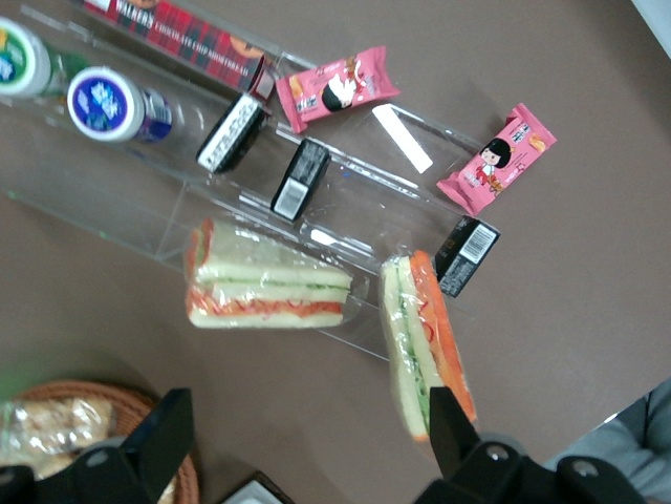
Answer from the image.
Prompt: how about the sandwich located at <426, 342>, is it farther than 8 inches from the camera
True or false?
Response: true

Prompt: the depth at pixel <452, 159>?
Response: 19.5 inches

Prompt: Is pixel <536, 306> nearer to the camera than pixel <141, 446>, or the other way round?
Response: pixel <141, 446>

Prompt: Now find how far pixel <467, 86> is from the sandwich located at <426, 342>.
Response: 12.9 inches

